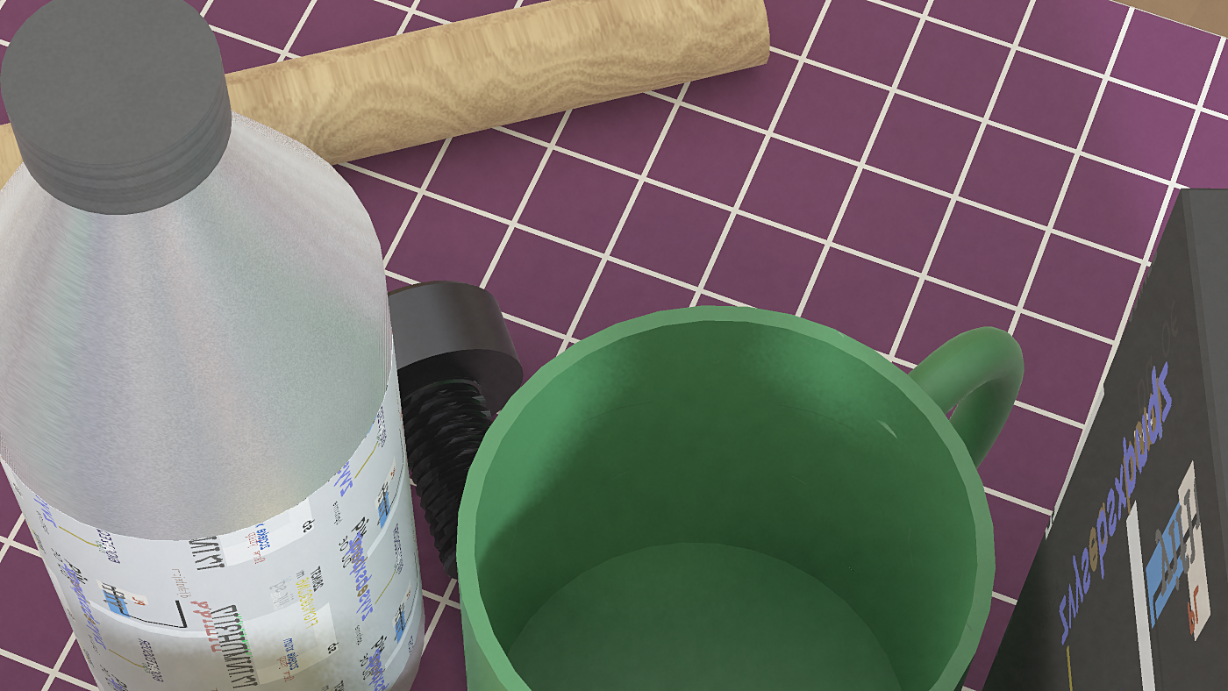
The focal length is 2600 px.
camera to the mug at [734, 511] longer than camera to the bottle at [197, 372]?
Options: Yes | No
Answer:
Yes
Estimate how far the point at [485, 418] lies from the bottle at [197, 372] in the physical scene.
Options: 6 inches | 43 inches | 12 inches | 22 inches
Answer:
6 inches
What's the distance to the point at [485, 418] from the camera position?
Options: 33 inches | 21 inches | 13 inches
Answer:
21 inches
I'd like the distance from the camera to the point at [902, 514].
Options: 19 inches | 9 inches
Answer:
19 inches
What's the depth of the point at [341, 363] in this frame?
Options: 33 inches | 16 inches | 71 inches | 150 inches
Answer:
16 inches
